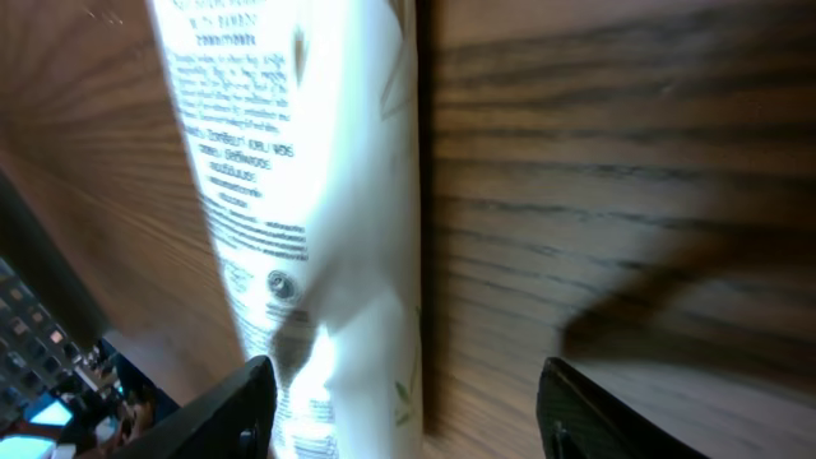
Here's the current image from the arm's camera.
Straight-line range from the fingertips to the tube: 6.9 centimetres.
